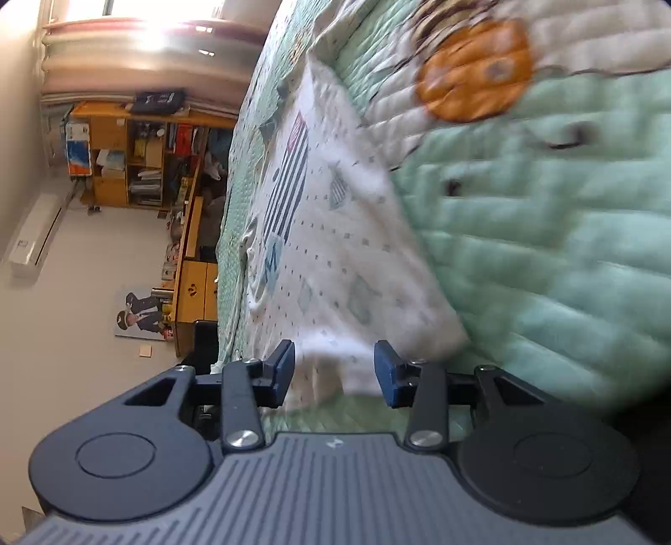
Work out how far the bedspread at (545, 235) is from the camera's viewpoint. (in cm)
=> It's roughly 8.3 centimetres from the lens.
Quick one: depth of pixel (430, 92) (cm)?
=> Its depth is about 13.2 centimetres.
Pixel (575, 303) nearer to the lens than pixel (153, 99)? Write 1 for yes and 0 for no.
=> 1
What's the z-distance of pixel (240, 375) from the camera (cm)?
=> 8.3 centimetres.
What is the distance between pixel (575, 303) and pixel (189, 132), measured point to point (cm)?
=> The distance is about 255.5 centimetres.
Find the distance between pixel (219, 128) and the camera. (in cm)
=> The camera is 214.0 centimetres from pixel (219, 128).
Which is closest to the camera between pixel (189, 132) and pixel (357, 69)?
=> pixel (357, 69)
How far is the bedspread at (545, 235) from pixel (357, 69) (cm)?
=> Around 20.5 centimetres, point to point.
